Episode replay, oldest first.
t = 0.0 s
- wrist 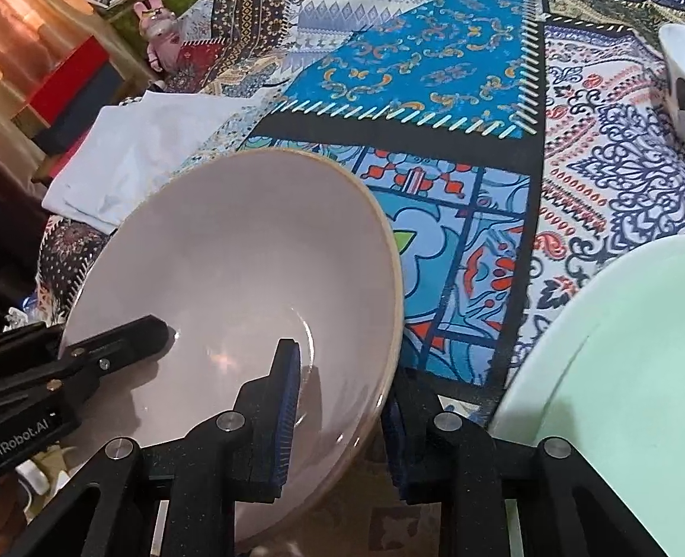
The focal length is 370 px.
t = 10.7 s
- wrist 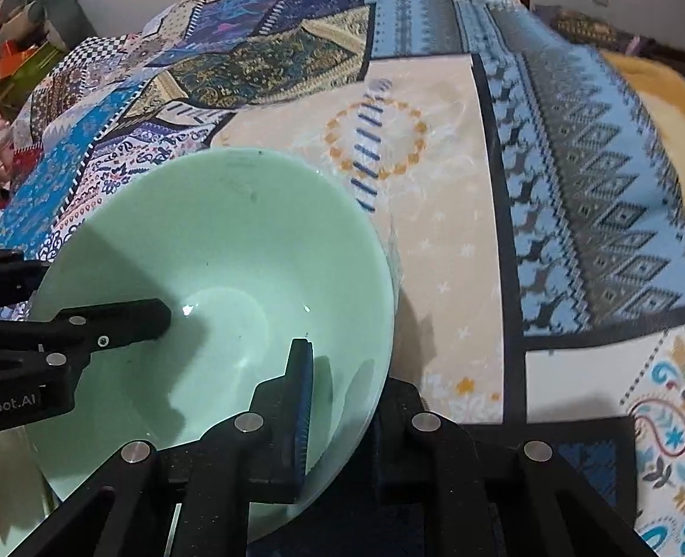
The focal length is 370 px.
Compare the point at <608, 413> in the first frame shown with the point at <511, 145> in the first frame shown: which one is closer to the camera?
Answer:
The point at <608, 413> in the first frame shown
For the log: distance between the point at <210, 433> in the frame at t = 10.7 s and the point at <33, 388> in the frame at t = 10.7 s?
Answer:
0.058m
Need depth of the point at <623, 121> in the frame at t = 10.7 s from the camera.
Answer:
0.118m
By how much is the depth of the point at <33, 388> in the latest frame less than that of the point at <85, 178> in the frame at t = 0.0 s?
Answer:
0.450m
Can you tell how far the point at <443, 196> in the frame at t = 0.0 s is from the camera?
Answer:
0.175m
